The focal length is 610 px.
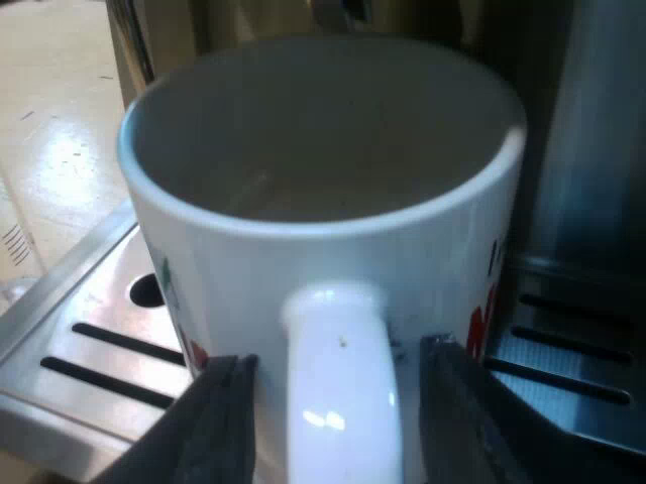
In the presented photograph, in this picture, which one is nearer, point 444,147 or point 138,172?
point 138,172

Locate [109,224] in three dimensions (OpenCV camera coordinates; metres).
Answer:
(-0.094, -0.012, 0.261)

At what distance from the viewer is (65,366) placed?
201 mm

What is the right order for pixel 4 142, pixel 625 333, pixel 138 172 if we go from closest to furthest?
pixel 138 172 → pixel 625 333 → pixel 4 142

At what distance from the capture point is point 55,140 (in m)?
0.422

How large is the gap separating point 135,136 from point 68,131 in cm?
34.3

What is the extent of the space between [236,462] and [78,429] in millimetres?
97

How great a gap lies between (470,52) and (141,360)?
140 mm

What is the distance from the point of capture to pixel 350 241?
0.100 meters

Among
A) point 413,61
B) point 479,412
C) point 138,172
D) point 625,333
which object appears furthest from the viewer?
point 625,333

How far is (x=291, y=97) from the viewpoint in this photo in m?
0.156

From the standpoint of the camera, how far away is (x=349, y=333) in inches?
3.70

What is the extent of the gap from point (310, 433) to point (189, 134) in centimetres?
8.8

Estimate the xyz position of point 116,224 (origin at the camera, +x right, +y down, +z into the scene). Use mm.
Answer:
(-90, -12, 260)

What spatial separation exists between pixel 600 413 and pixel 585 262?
5.8 cm

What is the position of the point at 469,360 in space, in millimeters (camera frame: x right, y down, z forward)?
(24, 19, 109)

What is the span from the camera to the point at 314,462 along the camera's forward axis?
7.7 centimetres

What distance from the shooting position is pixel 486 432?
0.090 metres

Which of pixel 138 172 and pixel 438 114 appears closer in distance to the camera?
pixel 138 172

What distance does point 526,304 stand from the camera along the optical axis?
21.3 centimetres

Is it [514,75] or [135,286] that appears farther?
[135,286]

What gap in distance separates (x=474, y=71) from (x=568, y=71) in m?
0.052

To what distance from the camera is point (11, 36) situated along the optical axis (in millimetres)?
564
